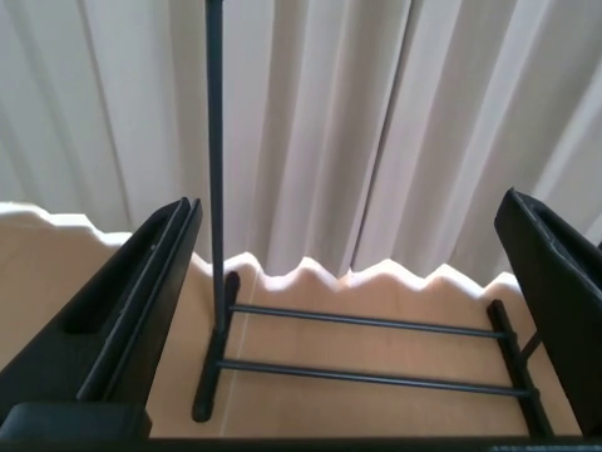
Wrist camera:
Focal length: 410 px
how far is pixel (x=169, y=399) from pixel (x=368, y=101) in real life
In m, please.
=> 0.764m
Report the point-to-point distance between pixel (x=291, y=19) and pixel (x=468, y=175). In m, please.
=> 0.553m
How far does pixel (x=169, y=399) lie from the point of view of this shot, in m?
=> 0.893m
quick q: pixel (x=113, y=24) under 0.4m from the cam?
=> No
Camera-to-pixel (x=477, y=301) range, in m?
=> 1.208m
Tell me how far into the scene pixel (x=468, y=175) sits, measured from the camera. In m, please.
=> 1.010m
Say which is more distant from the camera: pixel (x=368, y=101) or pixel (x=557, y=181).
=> Pixel (x=557, y=181)
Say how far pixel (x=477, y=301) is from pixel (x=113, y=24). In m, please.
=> 1.160m
